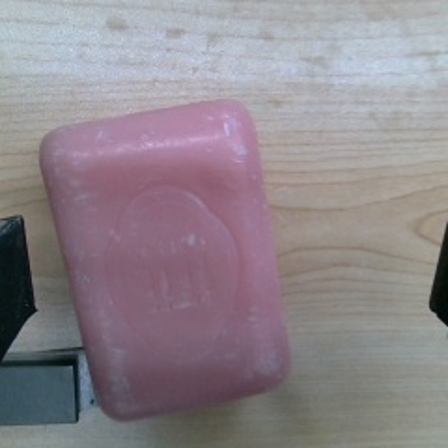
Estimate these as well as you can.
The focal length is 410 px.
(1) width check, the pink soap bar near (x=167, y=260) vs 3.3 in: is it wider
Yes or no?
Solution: No.
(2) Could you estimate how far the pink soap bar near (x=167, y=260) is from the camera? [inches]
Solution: 3.8 in.
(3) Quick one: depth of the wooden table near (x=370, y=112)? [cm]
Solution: 12.6 cm.
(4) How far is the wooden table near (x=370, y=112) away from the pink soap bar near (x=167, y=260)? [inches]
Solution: 3.2 in.
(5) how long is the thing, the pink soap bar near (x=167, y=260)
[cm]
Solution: 7.3 cm.
